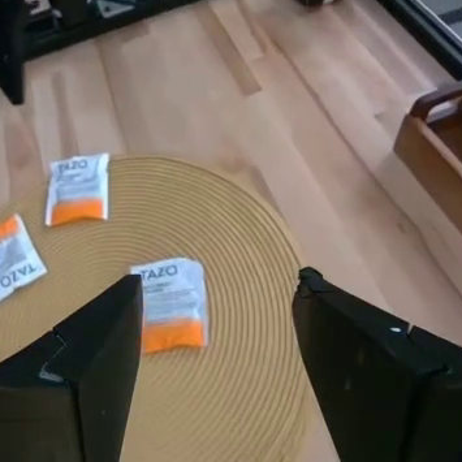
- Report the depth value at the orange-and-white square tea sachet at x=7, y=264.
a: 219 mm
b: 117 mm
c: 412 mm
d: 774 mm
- c: 412 mm
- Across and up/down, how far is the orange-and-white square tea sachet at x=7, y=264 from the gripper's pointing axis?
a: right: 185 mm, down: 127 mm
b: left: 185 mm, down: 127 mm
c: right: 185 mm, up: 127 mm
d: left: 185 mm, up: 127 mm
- b: left: 185 mm, down: 127 mm
